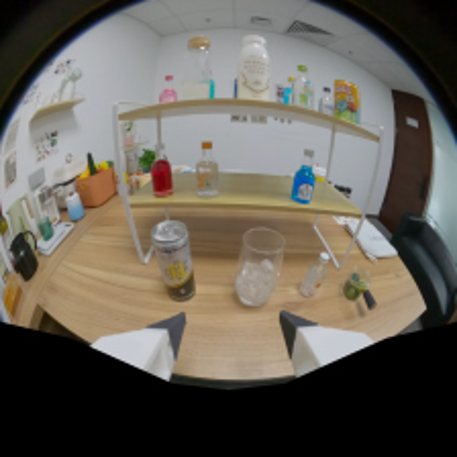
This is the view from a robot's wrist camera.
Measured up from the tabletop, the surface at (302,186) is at 192 millimeters.
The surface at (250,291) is 55 millimeters above the tabletop.
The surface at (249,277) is 84 millimeters above the tabletop.
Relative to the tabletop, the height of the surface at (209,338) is 0 millimeters.
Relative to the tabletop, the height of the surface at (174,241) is 140 millimeters.
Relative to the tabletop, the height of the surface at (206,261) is 0 millimeters.
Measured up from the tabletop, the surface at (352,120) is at 337 millimeters.
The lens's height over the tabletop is 284 millimeters.
